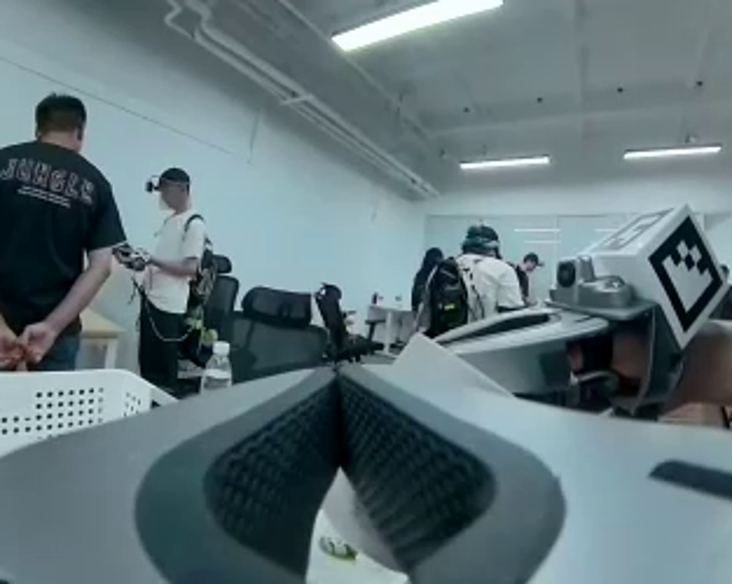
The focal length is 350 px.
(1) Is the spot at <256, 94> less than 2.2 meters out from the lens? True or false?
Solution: False
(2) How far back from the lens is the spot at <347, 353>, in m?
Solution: 3.84 meters
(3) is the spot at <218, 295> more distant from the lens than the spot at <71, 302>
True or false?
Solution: True
